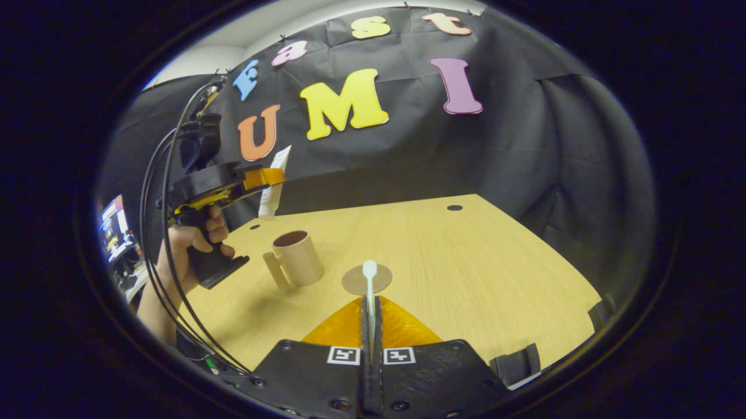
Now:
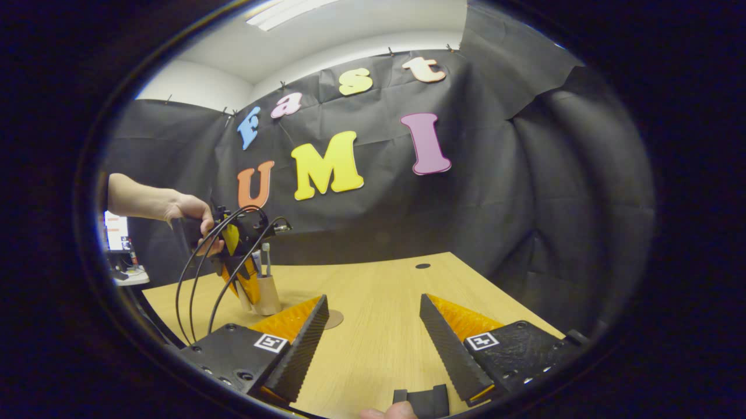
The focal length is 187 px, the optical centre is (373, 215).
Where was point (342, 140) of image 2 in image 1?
[361, 77]
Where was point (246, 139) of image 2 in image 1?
[244, 90]
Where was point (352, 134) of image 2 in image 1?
[372, 71]
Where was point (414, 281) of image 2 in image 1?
[453, 225]
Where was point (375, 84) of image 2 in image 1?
[393, 30]
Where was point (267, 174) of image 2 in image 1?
[272, 118]
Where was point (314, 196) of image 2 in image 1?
[330, 134]
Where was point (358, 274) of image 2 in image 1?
[388, 216]
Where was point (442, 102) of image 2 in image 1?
[470, 52]
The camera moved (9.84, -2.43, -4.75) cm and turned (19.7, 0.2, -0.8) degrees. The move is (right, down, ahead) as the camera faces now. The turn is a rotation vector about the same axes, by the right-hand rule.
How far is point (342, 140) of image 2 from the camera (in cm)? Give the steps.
Match in image 1: (361, 77)
Lens distortion: too large to triangulate
Depth by eye ≈ 80.5 cm
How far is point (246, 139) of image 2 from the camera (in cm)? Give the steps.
Match in image 1: (244, 90)
Lens distortion: too large to triangulate
Depth by eye ≈ 105.1 cm
